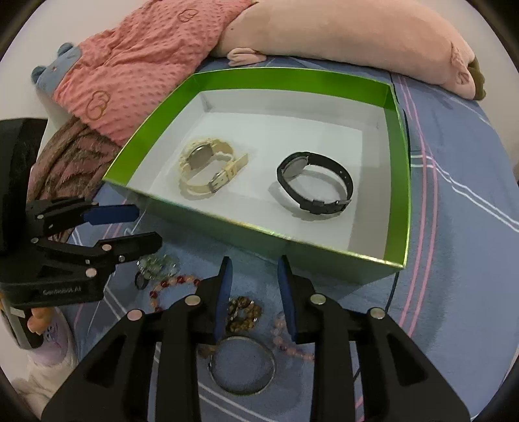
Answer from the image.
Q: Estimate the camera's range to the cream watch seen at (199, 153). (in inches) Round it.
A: In camera coordinates, the cream watch seen at (199, 153) has a depth of 8 inches.
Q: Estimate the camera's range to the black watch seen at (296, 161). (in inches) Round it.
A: In camera coordinates, the black watch seen at (296, 161) has a depth of 7 inches.
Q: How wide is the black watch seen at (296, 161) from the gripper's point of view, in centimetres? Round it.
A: The estimated width of the black watch seen at (296, 161) is 7 centimetres.
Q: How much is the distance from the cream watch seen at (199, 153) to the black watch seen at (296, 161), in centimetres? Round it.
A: The distance of the cream watch seen at (199, 153) from the black watch seen at (296, 161) is about 11 centimetres.
